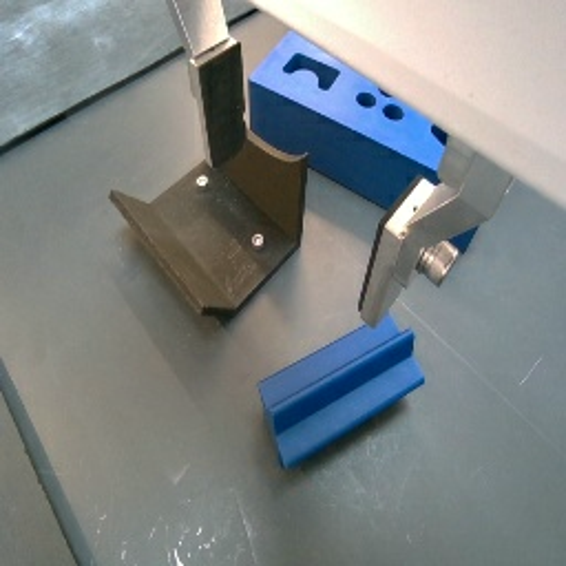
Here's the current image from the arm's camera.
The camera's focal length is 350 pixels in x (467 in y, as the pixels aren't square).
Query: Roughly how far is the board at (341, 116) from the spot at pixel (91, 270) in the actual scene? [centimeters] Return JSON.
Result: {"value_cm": 23.6}
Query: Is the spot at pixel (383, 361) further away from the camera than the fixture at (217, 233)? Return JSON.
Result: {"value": false}
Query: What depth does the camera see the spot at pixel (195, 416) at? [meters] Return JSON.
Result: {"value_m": 0.236}
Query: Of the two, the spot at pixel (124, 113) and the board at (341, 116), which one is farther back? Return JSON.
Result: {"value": "spot at pixel (124, 113)"}
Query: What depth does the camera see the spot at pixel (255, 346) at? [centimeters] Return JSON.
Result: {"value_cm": 26.0}
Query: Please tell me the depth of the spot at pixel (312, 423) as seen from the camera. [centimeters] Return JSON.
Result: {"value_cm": 20.7}
